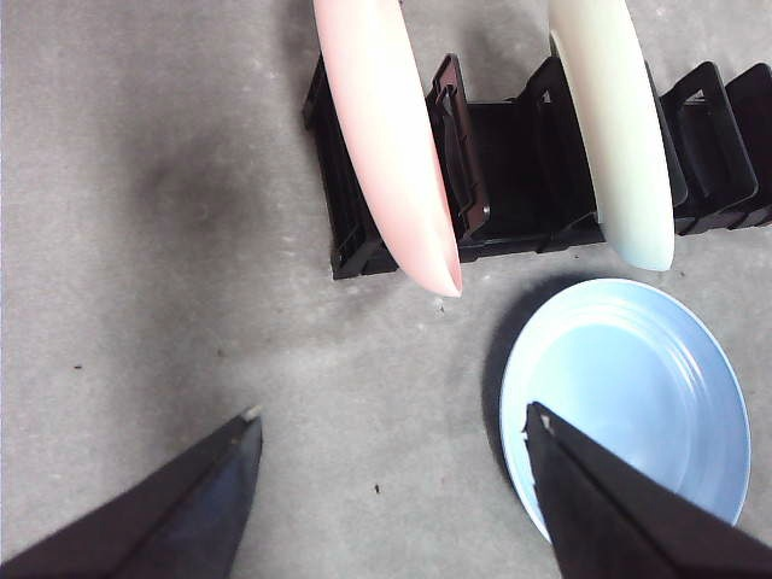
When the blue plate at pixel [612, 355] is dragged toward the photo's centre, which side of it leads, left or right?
left

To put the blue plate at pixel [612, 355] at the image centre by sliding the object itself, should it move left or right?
left

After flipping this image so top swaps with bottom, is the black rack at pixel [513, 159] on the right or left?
right

